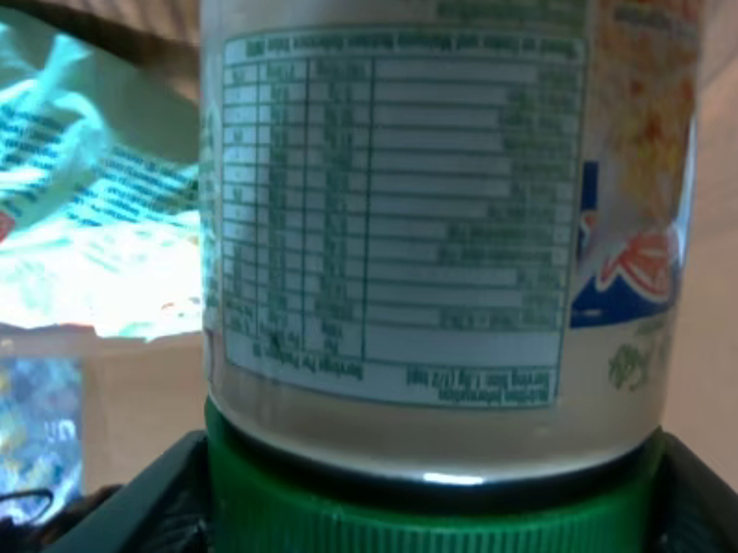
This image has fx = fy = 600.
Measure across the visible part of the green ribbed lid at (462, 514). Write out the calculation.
Physical size ≈ 5.8 cm
Edges: (214, 495), (645, 528)
Size in pixels = √((645 - 214)² + (528 - 495)²) = 432 px
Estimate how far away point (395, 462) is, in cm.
6.8
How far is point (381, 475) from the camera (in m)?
0.070
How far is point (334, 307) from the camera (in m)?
0.068
